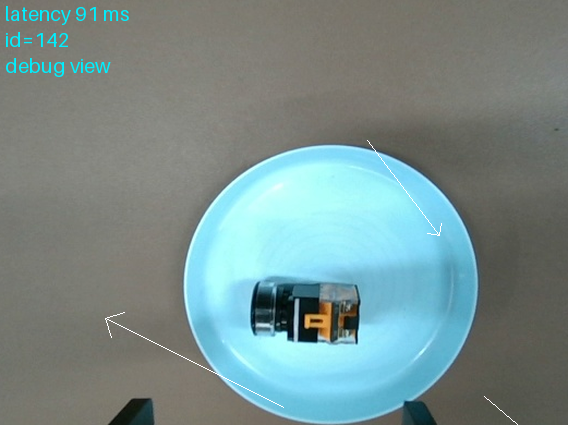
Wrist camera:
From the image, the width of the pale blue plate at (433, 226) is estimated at 186 mm.
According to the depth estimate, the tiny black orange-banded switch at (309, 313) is 253 mm from the camera.
